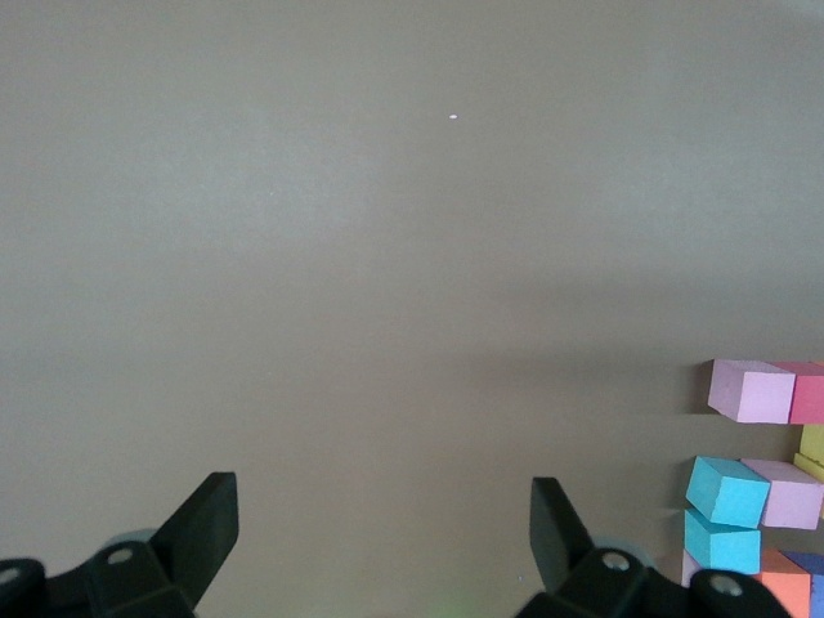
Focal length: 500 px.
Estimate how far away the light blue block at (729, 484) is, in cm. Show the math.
Actual size ≈ 8.2 cm
Edge pixels: (719, 523), (736, 460)
Size in pixels = √((736 − 719)² + (523 − 460)²) = 65 px
Depth = focal length × actual size ÷ size in pixels = 500 × 8.2 ÷ 65 = 63.1 cm
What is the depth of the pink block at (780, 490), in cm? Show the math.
Actual size ≈ 8.0 cm
Edge pixels: (778, 525), (783, 462)
Size in pixels = √((783 − 778)² + (525 − 462)²) = 63 px
Depth = focal length × actual size ÷ size in pixels = 500 × 8.0 ÷ 63 = 63.5 cm
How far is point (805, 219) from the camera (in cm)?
59.8
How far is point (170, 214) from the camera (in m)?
0.61
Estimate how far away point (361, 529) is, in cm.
67.3
